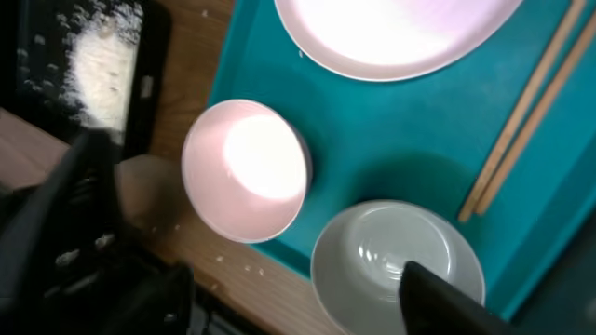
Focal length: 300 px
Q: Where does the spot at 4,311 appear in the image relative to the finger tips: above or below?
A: In the image, the spot at 4,311 is below the finger tips.
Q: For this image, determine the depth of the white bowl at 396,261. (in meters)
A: I'd estimate 0.26 metres.
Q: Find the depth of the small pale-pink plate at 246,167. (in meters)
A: The small pale-pink plate at 246,167 sits about 0.30 metres away.
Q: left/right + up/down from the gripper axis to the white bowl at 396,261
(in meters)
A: To line the gripper up with the white bowl at 396,261 in its own frame, it should move 0.09 metres to the right and 0.11 metres down.
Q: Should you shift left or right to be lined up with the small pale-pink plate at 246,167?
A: Confirmed: left.
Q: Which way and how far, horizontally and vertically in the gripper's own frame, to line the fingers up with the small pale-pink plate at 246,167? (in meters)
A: Aligning the claw with the small pale-pink plate at 246,167 in the gripper's own frame takes 0.05 metres to the left and 0.06 metres down.
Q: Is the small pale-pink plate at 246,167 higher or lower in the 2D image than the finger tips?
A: In the 2D image, the small pale-pink plate at 246,167 appears higher than the finger tips.
